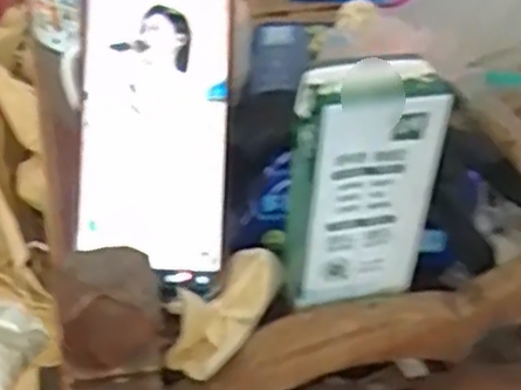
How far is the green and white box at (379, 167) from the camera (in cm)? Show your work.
Endpoints: (378, 57), (360, 298)
True span ≈ 11.1 cm
Apparent span = sqrt((378 - 360)^2 + (298 - 57)^2) = 242 px
Focal length ≈ 820 px
Depth = focal length * true span / apparent span = 820 * 11.1 / 242 = 37.6 cm
